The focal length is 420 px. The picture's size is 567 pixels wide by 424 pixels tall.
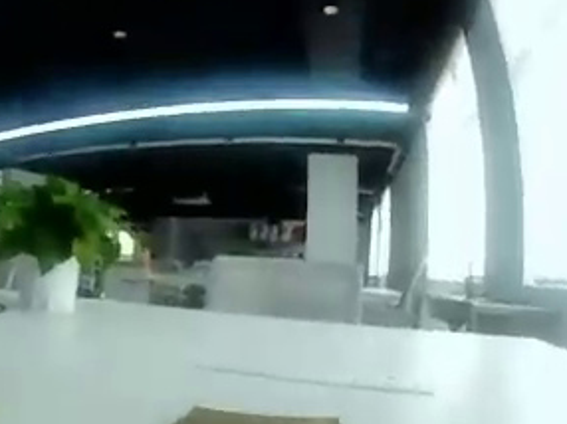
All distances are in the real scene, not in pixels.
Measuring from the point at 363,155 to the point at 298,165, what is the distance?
2.841ft

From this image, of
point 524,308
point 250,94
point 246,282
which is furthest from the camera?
point 250,94

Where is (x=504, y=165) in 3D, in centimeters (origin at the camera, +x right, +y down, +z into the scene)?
(134.4, -32.6, 228.3)

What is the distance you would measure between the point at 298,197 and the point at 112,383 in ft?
17.749

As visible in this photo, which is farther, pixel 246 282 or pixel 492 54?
pixel 492 54

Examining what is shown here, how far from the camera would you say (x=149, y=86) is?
3.794m

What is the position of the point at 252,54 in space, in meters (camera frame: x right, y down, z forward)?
(-0.193, -1.340, 3.419)

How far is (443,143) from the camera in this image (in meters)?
3.775

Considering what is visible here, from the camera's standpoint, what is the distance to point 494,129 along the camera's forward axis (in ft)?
7.999

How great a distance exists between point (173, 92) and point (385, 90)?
204.2 centimetres

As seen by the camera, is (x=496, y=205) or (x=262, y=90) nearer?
(x=496, y=205)

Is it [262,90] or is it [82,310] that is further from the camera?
[262,90]

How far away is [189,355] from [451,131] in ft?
11.582

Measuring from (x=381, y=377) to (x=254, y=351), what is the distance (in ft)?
0.673

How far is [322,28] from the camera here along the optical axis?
3090mm

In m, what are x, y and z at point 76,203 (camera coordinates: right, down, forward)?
(-0.427, -0.028, 0.808)

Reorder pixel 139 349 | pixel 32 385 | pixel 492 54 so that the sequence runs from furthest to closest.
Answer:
pixel 492 54 > pixel 139 349 > pixel 32 385

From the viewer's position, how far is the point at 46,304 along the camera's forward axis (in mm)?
797

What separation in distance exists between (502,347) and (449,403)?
19.56 inches

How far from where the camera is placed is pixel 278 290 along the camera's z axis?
1.185 m

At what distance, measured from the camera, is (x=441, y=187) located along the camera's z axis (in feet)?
12.320

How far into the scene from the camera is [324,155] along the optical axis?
17.074ft

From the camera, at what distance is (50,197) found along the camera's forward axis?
0.785 metres
